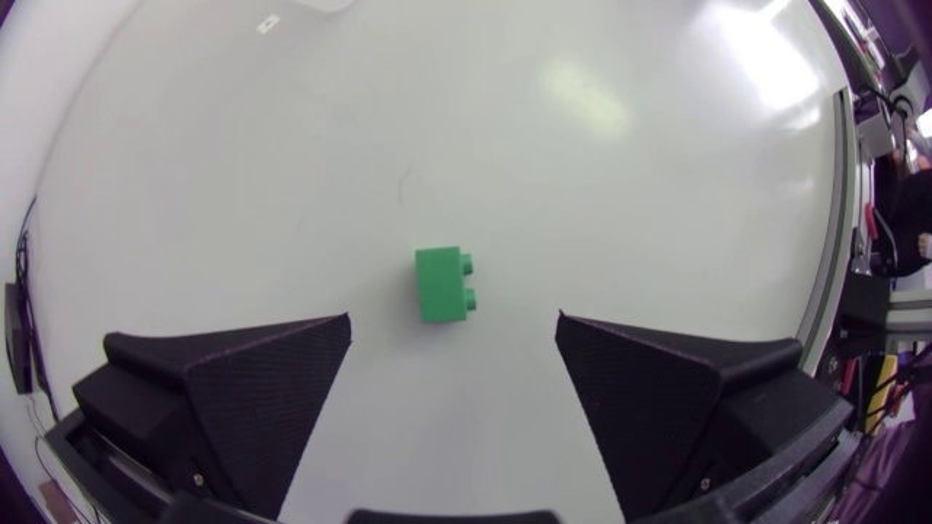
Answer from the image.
Tell me how long the green brick is, end to end. Give it in mm. No need to be exact. Just the number.
Answer: 31
Is the green brick small enough across to fit a 50 millimeters opening? Yes or no?
Answer: Yes
